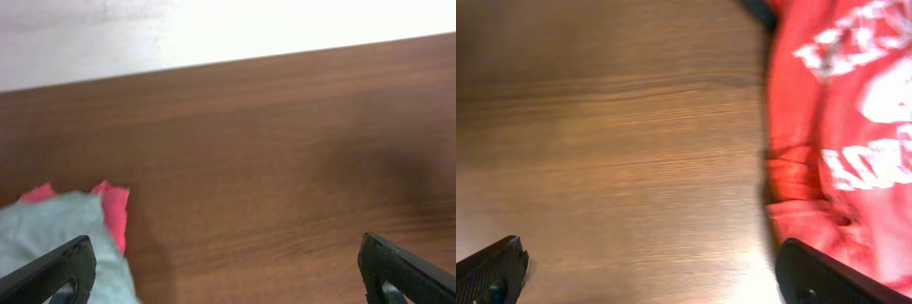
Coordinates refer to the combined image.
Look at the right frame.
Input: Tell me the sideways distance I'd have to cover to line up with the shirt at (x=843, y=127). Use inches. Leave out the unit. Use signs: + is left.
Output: -7.0
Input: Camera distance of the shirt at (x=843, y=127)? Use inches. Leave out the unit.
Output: 9.9
